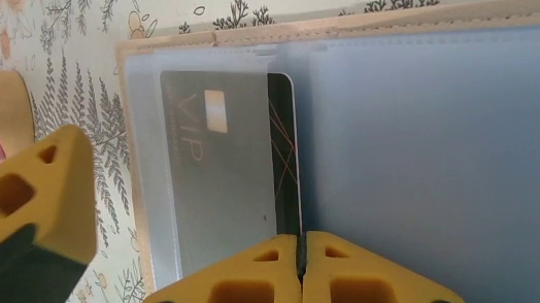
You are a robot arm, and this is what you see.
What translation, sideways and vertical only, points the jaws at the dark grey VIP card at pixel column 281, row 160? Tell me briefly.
Translate 5 mm to the left and 17 mm up.
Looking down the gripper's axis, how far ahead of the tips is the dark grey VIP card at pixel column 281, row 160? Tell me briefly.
Roughly 14 mm ahead of the tips.
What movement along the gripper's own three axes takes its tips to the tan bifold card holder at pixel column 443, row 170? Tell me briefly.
I'd say 27 mm to the right, 27 mm up and 5 mm back.
